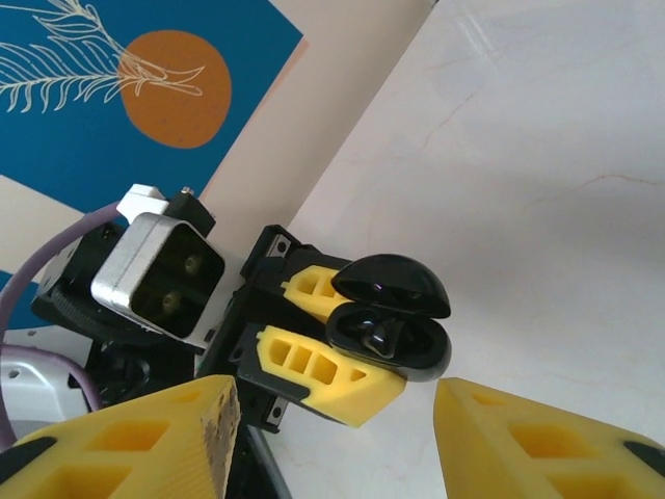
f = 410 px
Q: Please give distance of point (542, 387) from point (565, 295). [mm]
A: Straight line: 72 millimeters.
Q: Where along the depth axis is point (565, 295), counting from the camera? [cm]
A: Approximately 31.1 centimeters.
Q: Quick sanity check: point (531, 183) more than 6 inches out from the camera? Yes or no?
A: Yes.
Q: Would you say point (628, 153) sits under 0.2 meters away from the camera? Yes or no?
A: No.
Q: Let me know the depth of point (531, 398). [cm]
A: The depth is 29.5 centimeters.
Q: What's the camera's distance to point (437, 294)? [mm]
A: Depth: 141 millimeters.
